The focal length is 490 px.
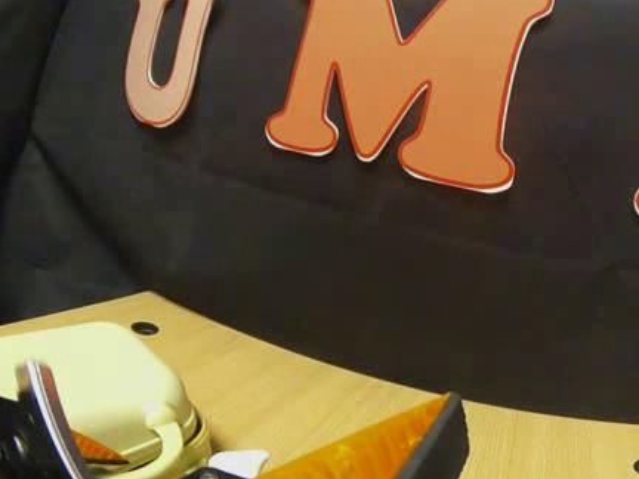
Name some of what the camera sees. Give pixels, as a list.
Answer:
- suitcase [95,376]

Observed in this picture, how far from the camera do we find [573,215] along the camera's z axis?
1.628 feet

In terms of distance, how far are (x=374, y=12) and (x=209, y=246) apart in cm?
47.9

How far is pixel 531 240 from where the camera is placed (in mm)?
530

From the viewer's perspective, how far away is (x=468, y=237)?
0.568 m

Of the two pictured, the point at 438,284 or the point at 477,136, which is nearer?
the point at 477,136

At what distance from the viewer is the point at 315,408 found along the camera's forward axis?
651mm

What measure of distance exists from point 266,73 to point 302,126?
0.365 feet

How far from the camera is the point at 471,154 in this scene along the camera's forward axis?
0.530 m

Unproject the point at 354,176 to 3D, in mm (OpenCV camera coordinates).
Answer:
(45, -91, 617)

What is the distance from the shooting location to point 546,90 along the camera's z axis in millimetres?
473

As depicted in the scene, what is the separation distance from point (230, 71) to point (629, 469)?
847mm

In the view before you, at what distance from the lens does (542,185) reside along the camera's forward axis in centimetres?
50.4

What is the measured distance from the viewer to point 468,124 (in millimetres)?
523

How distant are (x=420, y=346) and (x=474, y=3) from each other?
53.2 cm

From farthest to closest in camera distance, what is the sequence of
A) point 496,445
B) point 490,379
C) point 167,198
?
point 167,198 → point 490,379 → point 496,445

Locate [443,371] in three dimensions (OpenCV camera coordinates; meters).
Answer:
(0.167, 0.224, 0.669)

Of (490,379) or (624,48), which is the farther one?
(490,379)
